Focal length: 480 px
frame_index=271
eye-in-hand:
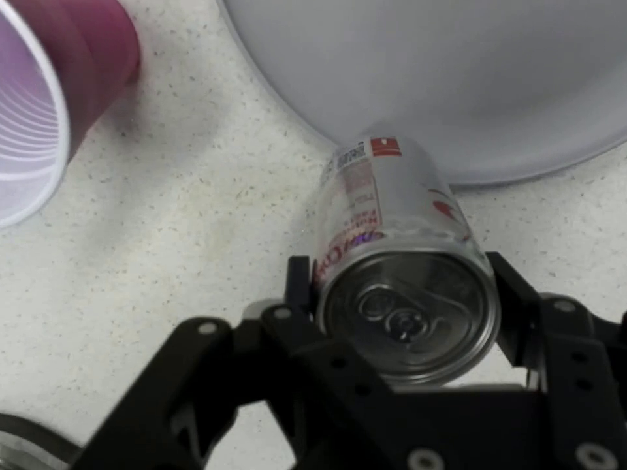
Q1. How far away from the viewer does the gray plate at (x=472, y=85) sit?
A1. 24.8 cm

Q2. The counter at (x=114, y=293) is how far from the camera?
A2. 32.9 cm

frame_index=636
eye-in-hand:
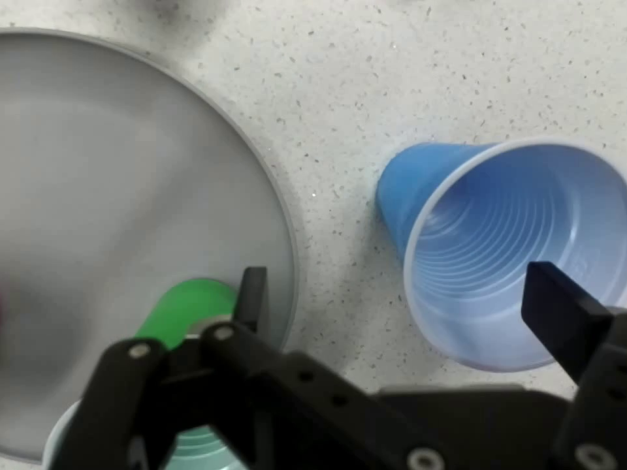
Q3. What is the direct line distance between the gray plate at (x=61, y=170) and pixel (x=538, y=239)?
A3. 24.9 cm

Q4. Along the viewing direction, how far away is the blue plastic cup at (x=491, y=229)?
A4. 25.7 cm

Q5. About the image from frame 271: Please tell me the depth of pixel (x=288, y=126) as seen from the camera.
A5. 26.5 cm

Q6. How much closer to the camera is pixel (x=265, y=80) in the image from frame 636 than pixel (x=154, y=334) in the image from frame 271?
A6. 8.9 cm

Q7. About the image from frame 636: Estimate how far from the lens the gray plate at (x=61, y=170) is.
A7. 26.0 cm

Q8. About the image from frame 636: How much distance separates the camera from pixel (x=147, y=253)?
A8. 28.0 cm

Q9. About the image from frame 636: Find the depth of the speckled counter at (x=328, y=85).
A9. 26.2 cm

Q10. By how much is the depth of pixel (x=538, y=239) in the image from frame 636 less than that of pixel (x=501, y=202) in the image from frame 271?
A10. 6.2 cm

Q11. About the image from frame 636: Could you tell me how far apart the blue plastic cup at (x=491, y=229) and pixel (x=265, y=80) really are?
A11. 14.6 cm

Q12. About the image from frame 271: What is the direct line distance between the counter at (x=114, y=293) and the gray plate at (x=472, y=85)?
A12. 26.3 cm

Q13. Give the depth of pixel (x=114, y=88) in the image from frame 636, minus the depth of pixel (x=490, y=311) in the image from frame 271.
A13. 10.1 cm

